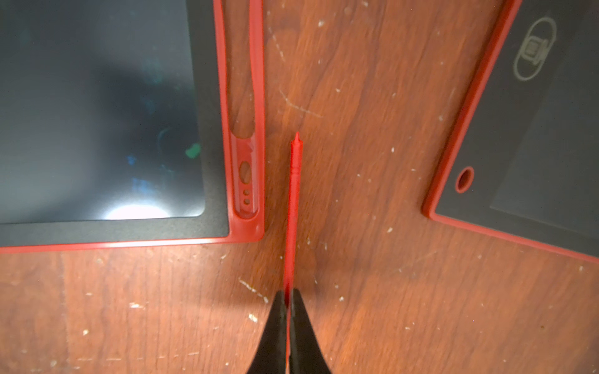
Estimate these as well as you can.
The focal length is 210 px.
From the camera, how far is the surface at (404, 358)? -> 0.123 meters or so.
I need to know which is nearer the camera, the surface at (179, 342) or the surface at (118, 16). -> The surface at (118, 16).
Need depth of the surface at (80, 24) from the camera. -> Maybe 0.067 meters.
